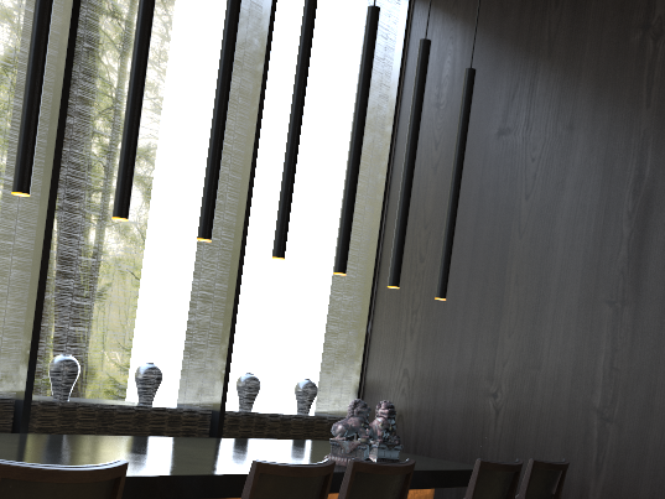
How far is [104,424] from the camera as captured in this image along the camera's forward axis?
565 centimetres

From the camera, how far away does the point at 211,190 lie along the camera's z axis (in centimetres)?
439

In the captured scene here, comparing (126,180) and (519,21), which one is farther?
(519,21)

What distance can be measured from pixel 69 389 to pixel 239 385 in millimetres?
1333

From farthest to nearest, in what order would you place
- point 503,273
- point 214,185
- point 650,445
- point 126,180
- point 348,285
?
point 348,285, point 503,273, point 650,445, point 214,185, point 126,180

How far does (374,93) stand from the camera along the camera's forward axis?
7.91 m

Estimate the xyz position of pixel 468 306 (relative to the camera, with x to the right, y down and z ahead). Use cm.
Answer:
(89, 38, 729)

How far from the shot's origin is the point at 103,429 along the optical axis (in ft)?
18.5

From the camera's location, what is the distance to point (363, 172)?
309 inches

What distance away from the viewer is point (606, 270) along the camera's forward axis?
683 cm

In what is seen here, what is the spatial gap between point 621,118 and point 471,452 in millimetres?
2274

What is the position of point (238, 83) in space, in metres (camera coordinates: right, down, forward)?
(-0.56, -0.98, 6.64)

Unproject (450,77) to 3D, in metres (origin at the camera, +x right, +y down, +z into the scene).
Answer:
(0.78, -1.15, 7.65)

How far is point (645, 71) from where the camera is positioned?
272 inches

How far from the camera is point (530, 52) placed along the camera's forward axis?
289 inches

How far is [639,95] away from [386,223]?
184cm

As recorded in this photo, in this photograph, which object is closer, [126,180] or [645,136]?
[126,180]

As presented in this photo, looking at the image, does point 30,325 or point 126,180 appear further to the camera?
point 30,325

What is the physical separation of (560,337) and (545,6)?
83.9 inches

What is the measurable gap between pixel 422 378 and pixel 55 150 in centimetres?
319

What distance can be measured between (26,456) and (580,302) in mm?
4121

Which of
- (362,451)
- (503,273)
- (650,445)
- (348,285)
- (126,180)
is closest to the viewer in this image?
(126,180)

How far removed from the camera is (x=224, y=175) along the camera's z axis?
6587 millimetres
